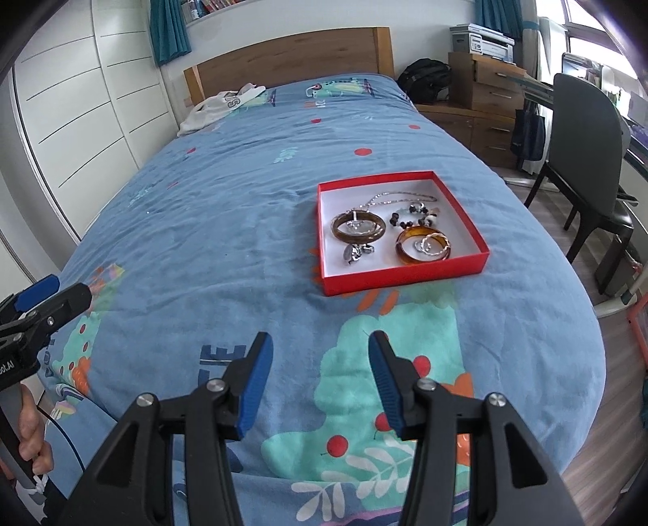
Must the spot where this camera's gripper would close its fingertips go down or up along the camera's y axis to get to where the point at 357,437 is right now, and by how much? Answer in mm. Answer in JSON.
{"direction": "down", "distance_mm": 113}

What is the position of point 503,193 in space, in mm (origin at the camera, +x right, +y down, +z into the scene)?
(371, -160, 385)

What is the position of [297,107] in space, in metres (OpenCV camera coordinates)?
(-0.116, -0.822, 1.036)

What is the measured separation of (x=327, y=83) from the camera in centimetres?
114.7

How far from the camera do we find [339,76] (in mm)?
1194

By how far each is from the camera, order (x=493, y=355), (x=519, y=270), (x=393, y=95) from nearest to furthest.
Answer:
(x=493, y=355) < (x=519, y=270) < (x=393, y=95)

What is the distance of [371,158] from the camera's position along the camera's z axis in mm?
518

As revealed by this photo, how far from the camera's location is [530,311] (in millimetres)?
212

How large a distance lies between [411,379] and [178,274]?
38.7cm

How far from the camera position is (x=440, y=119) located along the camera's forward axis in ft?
4.153

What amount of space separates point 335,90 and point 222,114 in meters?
0.686

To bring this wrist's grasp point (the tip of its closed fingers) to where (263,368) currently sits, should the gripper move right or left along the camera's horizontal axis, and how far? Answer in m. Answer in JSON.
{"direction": "left", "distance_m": 0.025}

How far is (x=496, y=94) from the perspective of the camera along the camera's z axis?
3.310 feet

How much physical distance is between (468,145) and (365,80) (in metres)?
0.844

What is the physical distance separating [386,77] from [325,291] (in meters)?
1.608

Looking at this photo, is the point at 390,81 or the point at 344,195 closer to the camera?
the point at 344,195

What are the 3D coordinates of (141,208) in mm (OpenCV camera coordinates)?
(-523, -188, 572)

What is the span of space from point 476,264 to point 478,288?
0.092ft

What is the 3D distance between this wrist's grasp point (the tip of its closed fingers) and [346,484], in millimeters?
146

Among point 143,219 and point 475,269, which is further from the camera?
point 143,219

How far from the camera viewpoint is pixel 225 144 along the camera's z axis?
0.784 meters

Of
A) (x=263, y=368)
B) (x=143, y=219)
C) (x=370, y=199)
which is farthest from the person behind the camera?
(x=143, y=219)

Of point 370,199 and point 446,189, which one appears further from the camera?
point 370,199

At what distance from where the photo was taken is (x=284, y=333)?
0.268 m

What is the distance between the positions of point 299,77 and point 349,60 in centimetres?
38.3

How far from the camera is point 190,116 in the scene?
4.192 feet

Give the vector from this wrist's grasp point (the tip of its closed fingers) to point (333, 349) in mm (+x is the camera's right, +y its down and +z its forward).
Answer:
(12, 41, 115)
